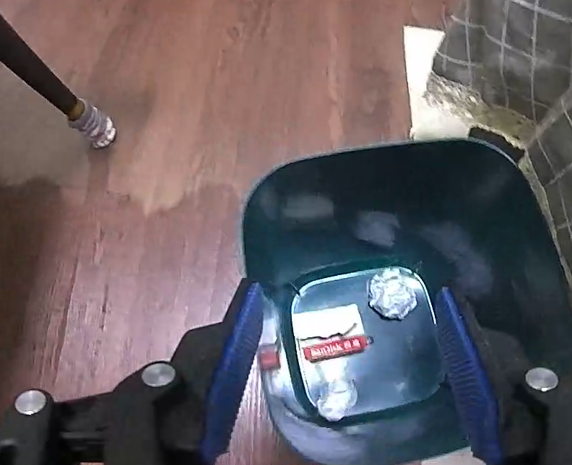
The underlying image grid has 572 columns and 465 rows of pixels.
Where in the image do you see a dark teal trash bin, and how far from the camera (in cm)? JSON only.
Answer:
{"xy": [400, 198], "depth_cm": 41.9}

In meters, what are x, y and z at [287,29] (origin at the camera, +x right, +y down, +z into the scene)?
(-0.004, -0.369, 0.754)

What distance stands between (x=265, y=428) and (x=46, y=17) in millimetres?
925

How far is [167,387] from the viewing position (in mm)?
80

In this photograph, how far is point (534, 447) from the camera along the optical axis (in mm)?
62

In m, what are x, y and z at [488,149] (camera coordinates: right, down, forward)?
(0.158, -0.064, 0.318)

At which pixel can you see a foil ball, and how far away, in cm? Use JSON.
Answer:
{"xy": [390, 293], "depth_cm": 54.9}

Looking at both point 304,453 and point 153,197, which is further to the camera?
point 153,197

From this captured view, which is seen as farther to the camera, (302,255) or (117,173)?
(117,173)

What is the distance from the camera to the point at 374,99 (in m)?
0.69

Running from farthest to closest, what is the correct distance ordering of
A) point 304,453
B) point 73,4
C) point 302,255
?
point 73,4, point 302,255, point 304,453

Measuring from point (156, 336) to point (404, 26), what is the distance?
2.244 feet

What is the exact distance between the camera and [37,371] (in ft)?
1.81

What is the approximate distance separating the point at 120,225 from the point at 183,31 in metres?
0.39

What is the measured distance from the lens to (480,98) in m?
0.37

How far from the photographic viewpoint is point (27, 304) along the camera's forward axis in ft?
1.92

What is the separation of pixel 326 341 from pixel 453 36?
0.38 metres

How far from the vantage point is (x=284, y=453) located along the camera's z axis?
1.683 ft

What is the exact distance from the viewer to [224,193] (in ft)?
2.10
